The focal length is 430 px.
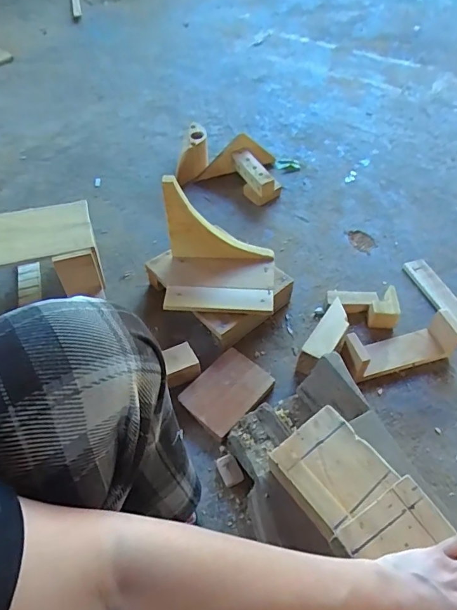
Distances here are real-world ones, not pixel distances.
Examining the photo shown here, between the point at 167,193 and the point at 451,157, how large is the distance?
0.993 m

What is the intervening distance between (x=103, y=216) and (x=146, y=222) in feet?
0.362

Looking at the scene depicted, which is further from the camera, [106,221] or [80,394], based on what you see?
[106,221]

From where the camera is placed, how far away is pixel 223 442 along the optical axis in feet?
2.328

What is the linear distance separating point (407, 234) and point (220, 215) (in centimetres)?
46.3

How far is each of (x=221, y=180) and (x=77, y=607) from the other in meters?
1.076

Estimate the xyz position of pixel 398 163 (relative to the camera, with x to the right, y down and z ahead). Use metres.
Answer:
(0.503, -0.417, 1.268)

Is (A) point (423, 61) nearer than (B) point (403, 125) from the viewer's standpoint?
No

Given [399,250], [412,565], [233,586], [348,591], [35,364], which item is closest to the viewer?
[35,364]

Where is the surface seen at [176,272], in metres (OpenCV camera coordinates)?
(-0.106, -0.065, 0.881)

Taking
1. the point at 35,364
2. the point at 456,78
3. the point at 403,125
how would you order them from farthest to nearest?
the point at 456,78, the point at 403,125, the point at 35,364

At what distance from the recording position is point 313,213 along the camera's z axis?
3.661ft

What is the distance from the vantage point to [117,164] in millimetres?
1272

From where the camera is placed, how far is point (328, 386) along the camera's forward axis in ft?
2.087

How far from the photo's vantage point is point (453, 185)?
1216 millimetres

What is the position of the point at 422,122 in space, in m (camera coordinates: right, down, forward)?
(0.647, -0.607, 1.431)

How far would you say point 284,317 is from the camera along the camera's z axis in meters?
0.887

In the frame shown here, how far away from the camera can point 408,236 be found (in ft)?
3.445

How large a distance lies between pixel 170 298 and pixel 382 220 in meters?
0.609

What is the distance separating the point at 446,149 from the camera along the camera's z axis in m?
1.336

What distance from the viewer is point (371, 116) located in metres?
1.430

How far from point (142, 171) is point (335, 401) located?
2.908 ft
